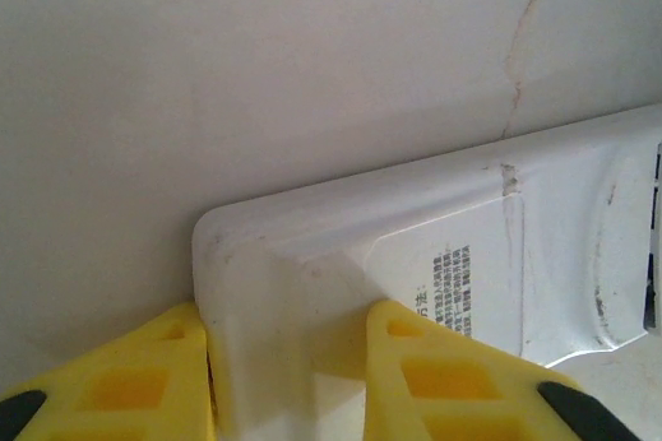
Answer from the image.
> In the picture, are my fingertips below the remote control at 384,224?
yes
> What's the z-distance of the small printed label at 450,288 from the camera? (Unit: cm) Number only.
9.3
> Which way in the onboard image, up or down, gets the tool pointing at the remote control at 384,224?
up
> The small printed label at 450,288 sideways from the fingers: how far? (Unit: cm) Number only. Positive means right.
3.0
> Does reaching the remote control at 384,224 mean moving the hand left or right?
right
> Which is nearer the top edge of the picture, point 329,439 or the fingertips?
the fingertips
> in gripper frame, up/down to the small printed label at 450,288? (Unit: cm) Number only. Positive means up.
0.8
